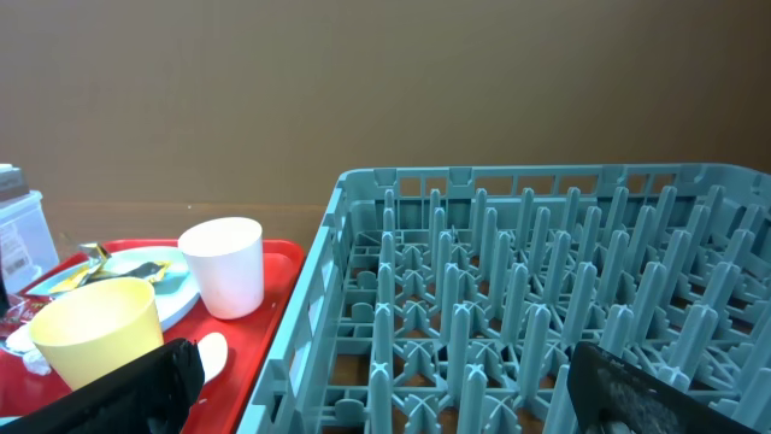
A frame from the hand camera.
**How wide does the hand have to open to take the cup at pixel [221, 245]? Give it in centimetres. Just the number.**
6.4

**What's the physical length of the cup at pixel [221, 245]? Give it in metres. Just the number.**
0.098

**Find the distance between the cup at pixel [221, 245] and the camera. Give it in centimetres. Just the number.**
37.1

